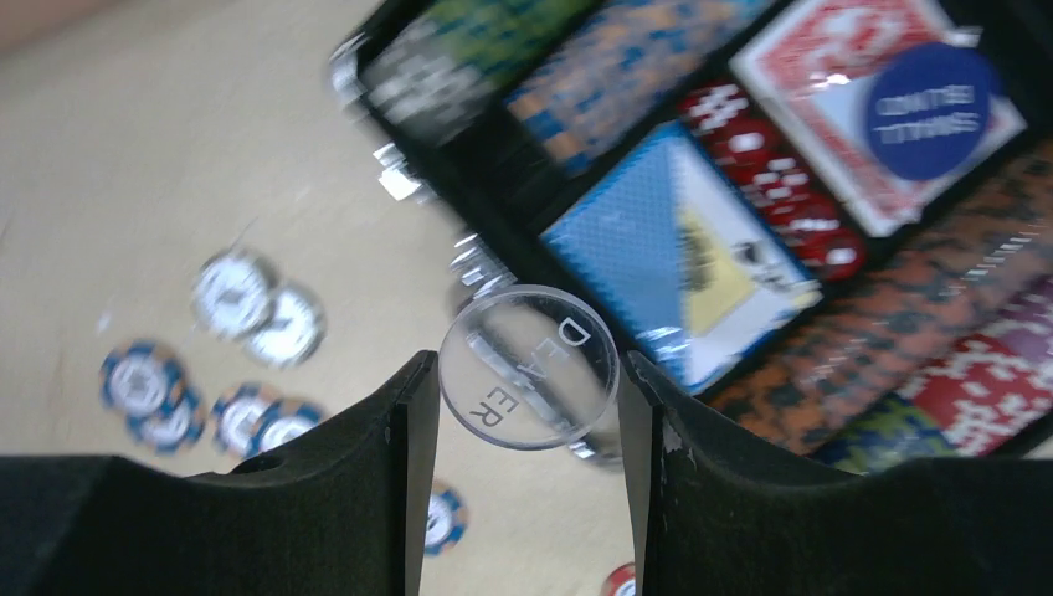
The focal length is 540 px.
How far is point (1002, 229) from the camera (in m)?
0.191
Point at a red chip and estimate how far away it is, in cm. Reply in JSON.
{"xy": [981, 390], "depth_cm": 19.9}
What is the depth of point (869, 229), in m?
0.209
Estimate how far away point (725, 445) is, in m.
0.083
